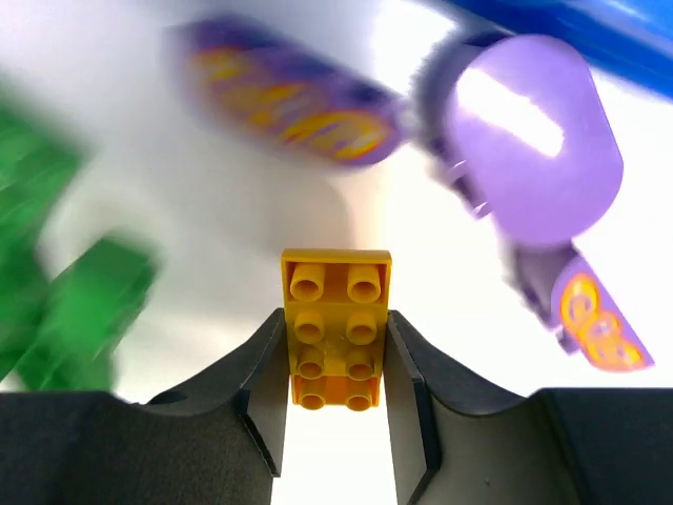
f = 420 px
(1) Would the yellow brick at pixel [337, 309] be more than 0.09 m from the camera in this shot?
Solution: yes
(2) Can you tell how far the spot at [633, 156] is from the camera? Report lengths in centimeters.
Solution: approximately 14.4 cm
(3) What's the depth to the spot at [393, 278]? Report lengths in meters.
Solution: approximately 0.168 m
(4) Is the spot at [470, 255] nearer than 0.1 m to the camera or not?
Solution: no
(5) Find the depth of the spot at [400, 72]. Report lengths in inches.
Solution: approximately 5.2 in
